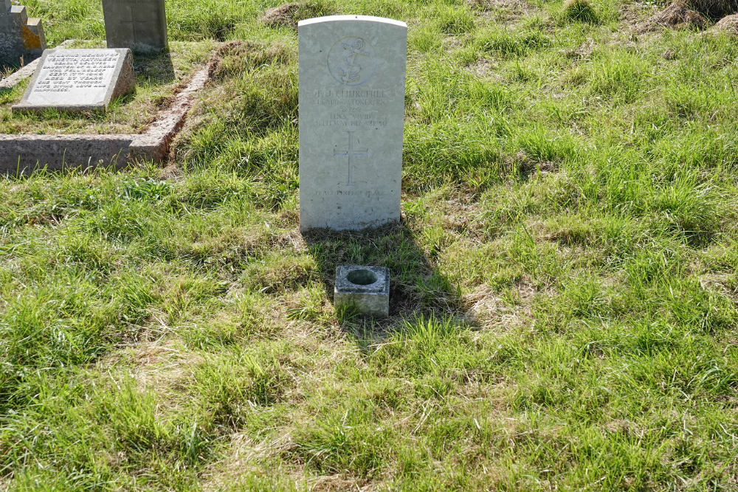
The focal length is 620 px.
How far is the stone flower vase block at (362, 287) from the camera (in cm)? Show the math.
Endpoints: (333, 291), (389, 291)
Actual size ≈ 28.9 cm
Size in the image = 389 - 333 = 56 px
Distance = focal length · actual size / size in the image = 620 · 28.9 / 56 = 320.0 cm
